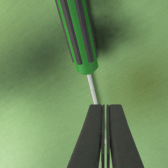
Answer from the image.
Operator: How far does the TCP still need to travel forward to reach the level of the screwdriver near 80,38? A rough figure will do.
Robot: 30 mm.
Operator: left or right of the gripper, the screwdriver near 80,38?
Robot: Left.
